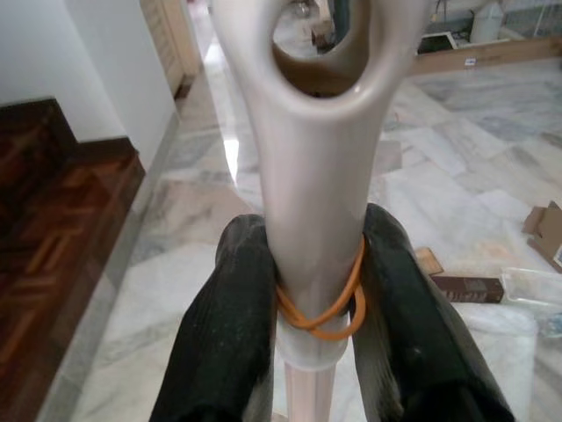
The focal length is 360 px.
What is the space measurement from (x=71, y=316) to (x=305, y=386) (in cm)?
91.3

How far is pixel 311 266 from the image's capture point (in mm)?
73

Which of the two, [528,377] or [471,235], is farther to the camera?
[471,235]

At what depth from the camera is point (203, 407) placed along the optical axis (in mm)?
81

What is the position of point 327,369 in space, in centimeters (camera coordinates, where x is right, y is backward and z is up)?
(1.4, -11.8, -5.3)

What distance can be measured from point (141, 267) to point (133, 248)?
0.099m

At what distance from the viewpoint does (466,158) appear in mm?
1334

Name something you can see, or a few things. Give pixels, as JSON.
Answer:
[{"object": "cream broom handle", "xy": [316, 158]}]

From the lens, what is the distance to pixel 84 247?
954 millimetres

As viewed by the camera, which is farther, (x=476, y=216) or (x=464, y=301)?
(x=476, y=216)

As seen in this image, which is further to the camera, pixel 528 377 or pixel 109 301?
pixel 109 301

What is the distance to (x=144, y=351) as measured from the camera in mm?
906

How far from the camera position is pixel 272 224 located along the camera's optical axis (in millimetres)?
70

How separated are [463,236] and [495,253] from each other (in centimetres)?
9.7

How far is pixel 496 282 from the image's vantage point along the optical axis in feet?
2.881

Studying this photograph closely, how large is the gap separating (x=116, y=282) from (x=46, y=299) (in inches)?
9.19

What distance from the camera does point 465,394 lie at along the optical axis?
0.261ft

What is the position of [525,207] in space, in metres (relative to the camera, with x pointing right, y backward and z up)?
(0.745, -1.109, 0.006)
